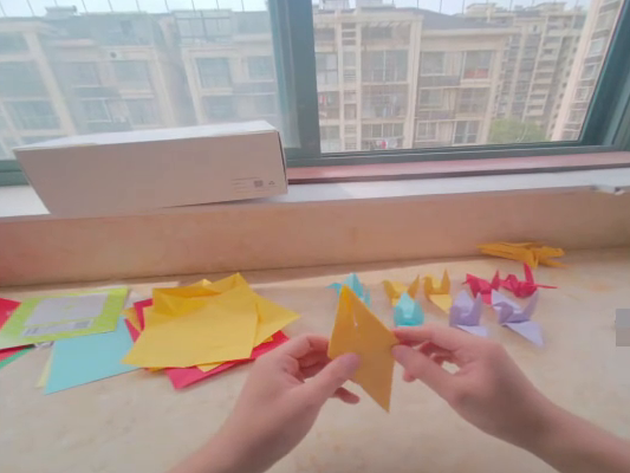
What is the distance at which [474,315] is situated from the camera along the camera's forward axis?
0.467m

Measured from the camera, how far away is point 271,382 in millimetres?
266

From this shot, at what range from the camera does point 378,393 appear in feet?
0.971

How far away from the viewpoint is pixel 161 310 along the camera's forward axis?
0.518 metres

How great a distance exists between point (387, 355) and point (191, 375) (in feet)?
0.769

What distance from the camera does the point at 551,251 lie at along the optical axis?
2.091 ft

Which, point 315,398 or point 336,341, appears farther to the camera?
point 336,341

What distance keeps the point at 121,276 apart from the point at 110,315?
14.3 cm

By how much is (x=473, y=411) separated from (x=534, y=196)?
54.1 centimetres

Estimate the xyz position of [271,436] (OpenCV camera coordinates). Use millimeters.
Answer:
(-29, 176, 241)

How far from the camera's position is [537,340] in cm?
43.8

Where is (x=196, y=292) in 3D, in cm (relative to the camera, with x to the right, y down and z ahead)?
(-17.4, 10.9, 55.3)

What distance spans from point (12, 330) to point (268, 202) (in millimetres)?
425

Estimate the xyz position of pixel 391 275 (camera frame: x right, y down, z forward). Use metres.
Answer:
(0.136, 0.091, 0.650)

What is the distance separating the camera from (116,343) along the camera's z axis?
47.0cm

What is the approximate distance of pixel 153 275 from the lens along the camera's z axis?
0.672 m

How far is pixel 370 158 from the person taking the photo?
84.7 centimetres

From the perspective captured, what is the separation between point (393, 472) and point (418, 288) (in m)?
0.304

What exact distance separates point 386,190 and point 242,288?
32.4cm
